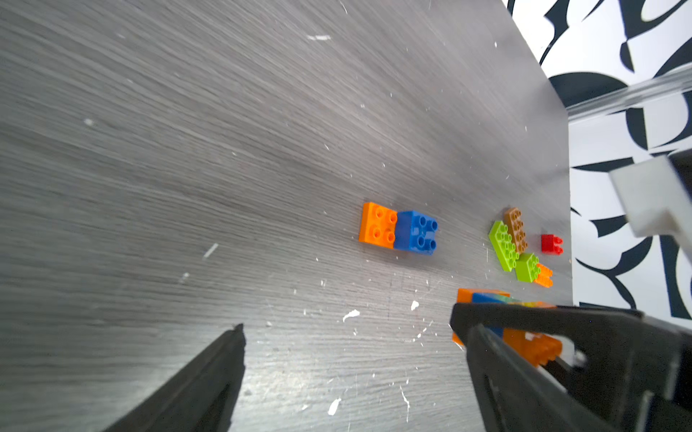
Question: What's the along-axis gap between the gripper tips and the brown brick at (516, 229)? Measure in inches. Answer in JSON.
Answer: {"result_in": 9.9}

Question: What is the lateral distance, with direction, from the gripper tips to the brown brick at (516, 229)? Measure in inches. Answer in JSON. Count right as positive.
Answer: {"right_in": 9.9}

